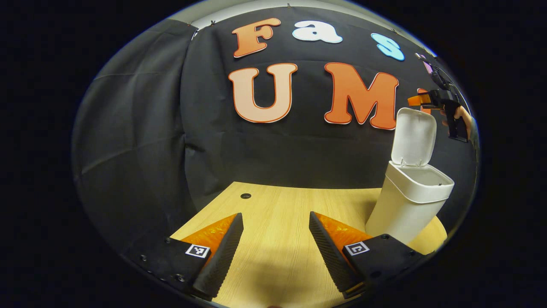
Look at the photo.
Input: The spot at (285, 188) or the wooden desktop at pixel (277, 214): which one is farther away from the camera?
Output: The spot at (285, 188) is the more distant one.
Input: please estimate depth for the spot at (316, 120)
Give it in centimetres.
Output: 53.3cm, roughly.
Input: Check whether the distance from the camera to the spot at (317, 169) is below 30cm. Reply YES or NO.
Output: NO
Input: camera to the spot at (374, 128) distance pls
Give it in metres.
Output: 0.475m, roughly.
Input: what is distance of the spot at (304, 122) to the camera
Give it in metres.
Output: It's roughly 0.549m from the lens.
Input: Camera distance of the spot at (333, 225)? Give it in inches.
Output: It's 4.2in away.
